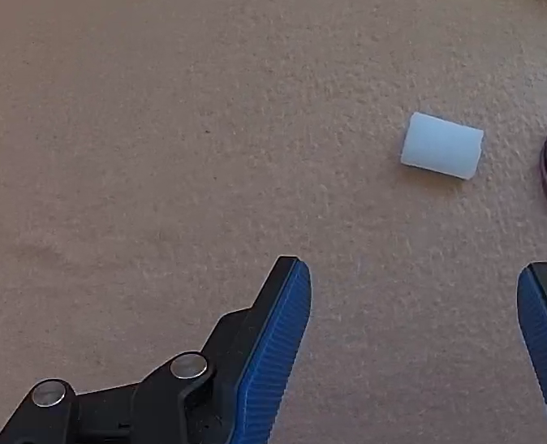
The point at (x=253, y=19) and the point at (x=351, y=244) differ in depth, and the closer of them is the point at (x=351, y=244).
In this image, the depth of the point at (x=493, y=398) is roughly 162 mm.
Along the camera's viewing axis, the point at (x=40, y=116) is 197 mm out.
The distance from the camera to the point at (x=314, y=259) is 179 mm.
